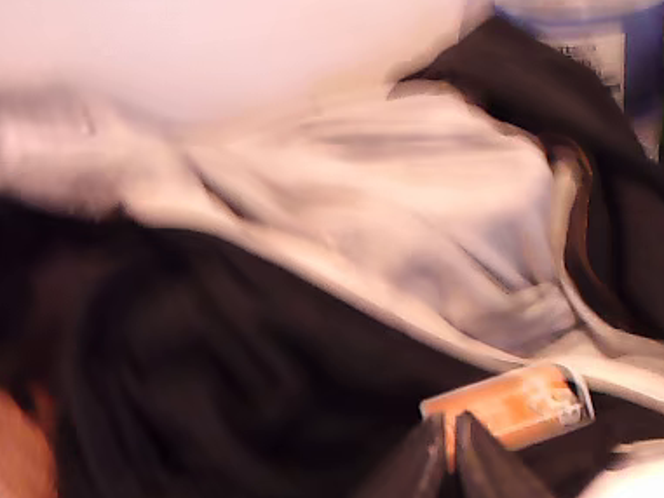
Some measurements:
Query: Tell me how far into the scene the surface at (396, 124) sits, measured from the camera. Give it in cm. Number only.
Result: 54
Query: Range to the surface at (110, 127)? Give it in cm. Number only.
Result: 50
Query: Estimate the real-world distance between the surface at (520, 124) and the surface at (396, 124). Give it in cm. Number only.
Result: 9
Query: Can you tell if the surface at (539, 0) is more than 130 cm away from the camera? Write 1 for yes and 0 for no.
Result: 0
Query: depth from camera for the surface at (593, 181)
Give it in cm. Number only.
Result: 51
